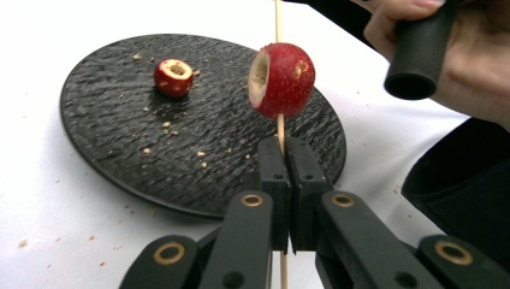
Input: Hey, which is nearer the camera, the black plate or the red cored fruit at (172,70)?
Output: the black plate
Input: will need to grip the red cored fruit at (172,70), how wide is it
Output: 29mm
